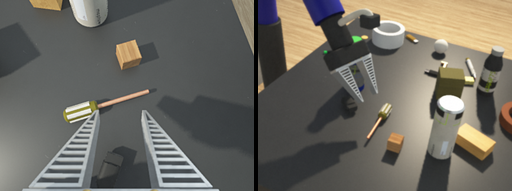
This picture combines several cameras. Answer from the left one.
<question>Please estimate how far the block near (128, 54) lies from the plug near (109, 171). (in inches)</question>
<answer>6.2 inches</answer>
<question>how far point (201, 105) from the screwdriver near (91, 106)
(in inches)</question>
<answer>6.5 inches</answer>
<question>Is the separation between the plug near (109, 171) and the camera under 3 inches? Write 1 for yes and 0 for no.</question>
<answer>0</answer>
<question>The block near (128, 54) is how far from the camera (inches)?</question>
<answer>8.8 inches</answer>
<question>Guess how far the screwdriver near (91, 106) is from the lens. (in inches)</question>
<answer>8.3 inches</answer>
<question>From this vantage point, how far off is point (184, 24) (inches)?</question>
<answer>10.8 inches</answer>
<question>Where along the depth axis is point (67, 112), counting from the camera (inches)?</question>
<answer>8.1 inches</answer>
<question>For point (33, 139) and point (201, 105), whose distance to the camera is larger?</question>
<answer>point (201, 105)</answer>
